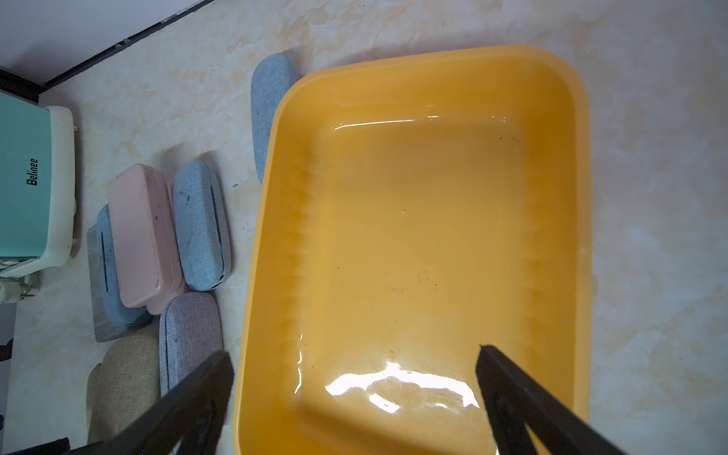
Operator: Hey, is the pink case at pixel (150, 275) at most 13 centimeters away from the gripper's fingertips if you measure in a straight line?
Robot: no
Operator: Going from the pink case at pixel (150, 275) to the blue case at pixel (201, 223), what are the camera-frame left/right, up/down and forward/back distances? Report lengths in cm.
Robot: right: 5 centimeters, up: 6 centimeters, forward: 1 centimeter
